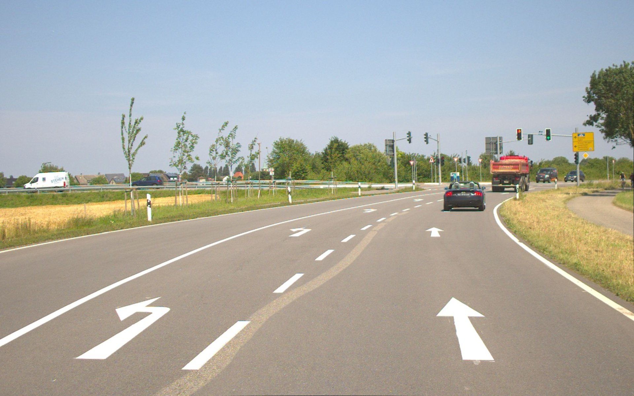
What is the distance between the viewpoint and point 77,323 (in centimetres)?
1160

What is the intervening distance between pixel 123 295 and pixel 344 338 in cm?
467

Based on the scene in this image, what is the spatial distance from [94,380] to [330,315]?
13.7 ft

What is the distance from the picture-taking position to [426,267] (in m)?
18.5

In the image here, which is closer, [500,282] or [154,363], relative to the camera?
[154,363]

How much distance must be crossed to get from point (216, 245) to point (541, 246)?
6.85 metres

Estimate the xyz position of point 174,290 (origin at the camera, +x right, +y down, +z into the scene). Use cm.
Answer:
(-183, 126, 1473)

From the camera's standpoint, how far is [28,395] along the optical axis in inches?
305

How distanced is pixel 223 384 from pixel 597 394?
262 cm

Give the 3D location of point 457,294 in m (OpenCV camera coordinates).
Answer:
(1.81, 1.26, 14.35)

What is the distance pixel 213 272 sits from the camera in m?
17.5

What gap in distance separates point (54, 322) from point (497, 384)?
5.28 meters

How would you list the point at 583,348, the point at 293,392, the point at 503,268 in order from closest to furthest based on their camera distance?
the point at 293,392 < the point at 583,348 < the point at 503,268

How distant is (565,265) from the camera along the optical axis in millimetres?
18998

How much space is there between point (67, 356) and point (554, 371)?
154 inches

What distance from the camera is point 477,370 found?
8772 mm

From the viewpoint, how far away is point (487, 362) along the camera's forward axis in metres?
9.10

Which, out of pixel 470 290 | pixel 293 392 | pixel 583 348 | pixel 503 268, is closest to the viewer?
pixel 293 392

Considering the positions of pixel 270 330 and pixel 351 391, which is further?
pixel 270 330

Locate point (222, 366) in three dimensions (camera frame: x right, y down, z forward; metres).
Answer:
(-0.73, 1.35, 8.90)

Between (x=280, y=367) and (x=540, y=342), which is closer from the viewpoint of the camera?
(x=280, y=367)

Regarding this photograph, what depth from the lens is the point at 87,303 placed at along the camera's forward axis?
1336 centimetres

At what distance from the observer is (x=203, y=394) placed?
25.3 ft
